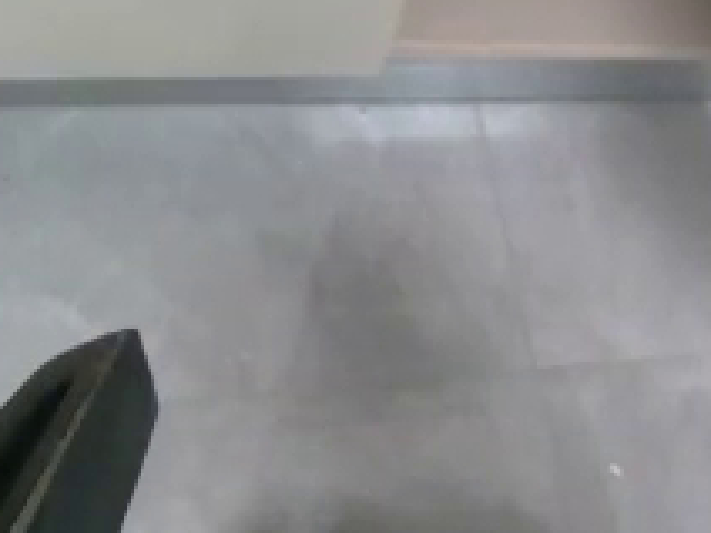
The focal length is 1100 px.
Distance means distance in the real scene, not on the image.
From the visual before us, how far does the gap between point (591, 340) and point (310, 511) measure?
0.975 ft

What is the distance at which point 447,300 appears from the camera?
3.061 ft

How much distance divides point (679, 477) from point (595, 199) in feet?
0.891

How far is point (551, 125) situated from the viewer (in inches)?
41.23

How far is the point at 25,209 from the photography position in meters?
0.885

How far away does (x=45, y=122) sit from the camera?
0.928m

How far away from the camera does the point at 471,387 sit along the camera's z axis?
2.957 ft

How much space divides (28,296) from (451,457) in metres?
0.343

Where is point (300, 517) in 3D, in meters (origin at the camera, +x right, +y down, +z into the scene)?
(-0.041, 0.190, 0.821)

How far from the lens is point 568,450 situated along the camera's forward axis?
89.6 cm

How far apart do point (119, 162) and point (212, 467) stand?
26.5cm

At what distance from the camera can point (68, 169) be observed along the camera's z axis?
0.911m

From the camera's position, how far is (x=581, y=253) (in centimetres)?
98.7

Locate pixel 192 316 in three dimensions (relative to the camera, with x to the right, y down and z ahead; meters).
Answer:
(-0.123, 0.041, 0.873)

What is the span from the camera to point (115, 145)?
36.63 inches

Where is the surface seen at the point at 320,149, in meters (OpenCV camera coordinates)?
(-0.027, -0.098, 0.975)

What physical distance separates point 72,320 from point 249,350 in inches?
5.22
